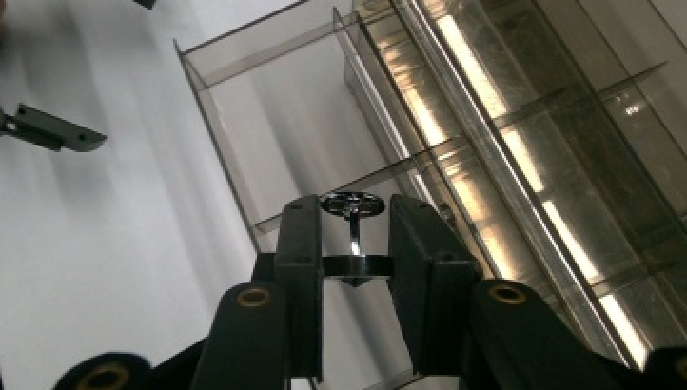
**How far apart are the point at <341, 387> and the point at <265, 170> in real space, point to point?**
Somewhere around 5.0 inches.

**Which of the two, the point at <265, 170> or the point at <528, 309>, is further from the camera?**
The point at <265, 170> is farther.

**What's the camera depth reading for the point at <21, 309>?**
That's 8.6 inches.

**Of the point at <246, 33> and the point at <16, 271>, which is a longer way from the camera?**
the point at <16, 271>

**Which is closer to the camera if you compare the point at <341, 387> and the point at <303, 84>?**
The point at <341, 387> is the nearer one.

